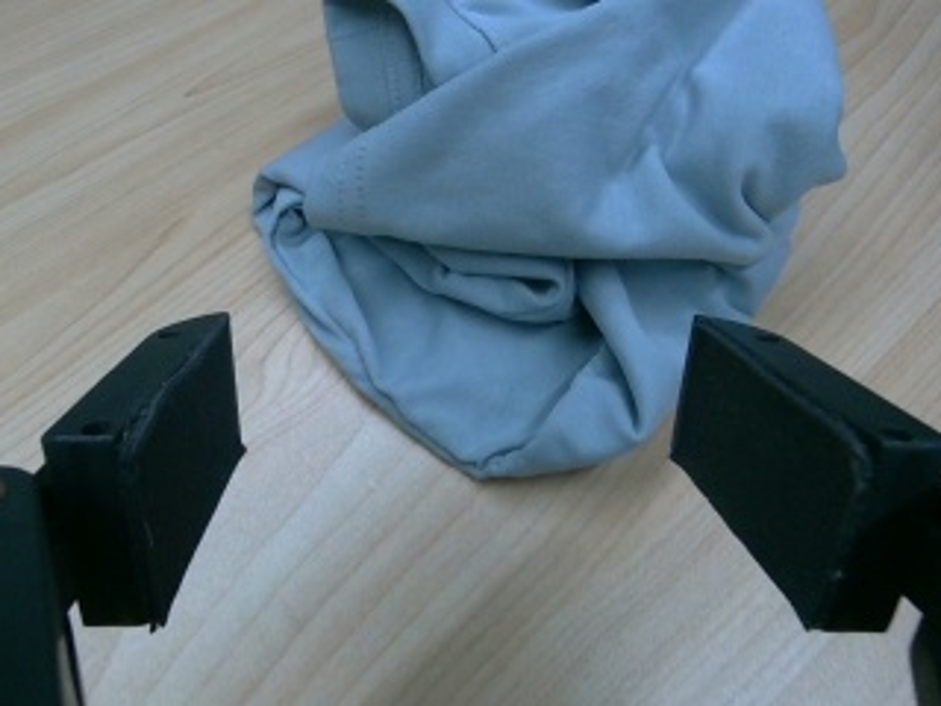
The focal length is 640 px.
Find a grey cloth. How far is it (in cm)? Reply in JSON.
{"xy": [536, 204], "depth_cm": 16.0}
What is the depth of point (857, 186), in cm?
21.5
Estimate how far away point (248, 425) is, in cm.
18.4
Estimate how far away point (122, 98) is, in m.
0.27
